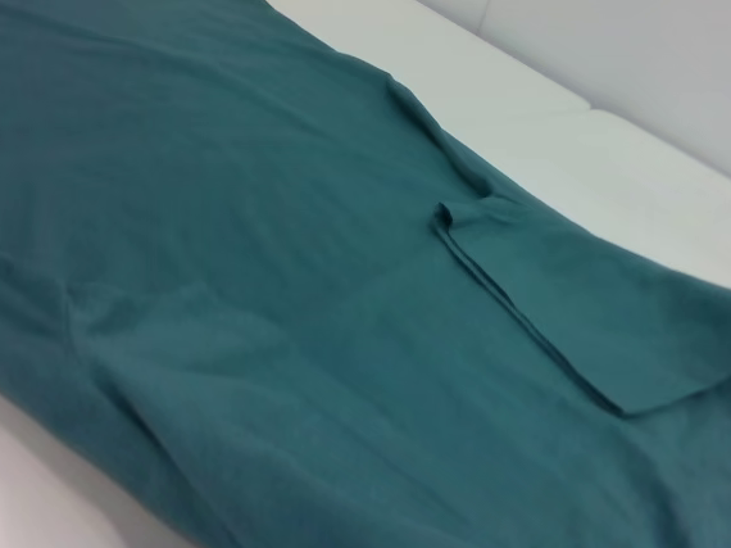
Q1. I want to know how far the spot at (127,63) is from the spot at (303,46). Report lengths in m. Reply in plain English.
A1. Straight-line distance, the spot at (127,63) to the spot at (303,46): 0.199 metres.

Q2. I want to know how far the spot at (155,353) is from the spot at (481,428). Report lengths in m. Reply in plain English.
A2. Straight-line distance, the spot at (155,353) to the spot at (481,428): 0.153 metres.

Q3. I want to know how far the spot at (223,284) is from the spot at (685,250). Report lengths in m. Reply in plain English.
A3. Straight-line distance, the spot at (223,284) to the spot at (685,250): 0.412 metres.

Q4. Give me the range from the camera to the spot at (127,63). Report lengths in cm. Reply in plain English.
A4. From the lens, the spot at (127,63) is about 58.6 centimetres away.

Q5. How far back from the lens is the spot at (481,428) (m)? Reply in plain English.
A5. The distance between the lens and the spot at (481,428) is 0.369 metres.

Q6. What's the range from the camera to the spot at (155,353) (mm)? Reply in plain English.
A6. The spot at (155,353) appears at a camera distance of 337 millimetres.

